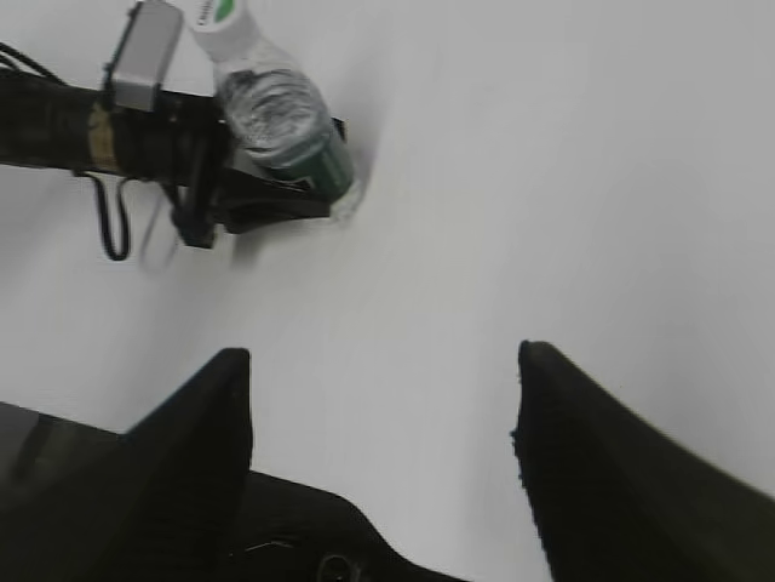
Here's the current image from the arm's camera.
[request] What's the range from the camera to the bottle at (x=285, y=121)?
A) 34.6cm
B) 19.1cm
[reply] A) 34.6cm
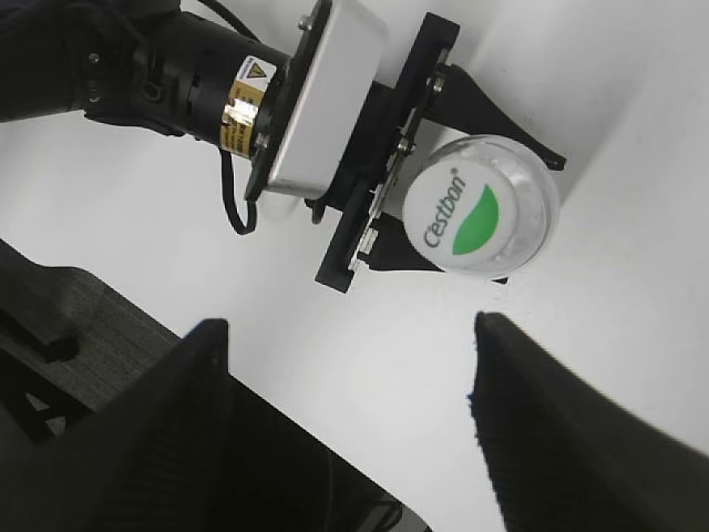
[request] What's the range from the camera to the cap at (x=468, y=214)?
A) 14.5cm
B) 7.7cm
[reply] A) 14.5cm
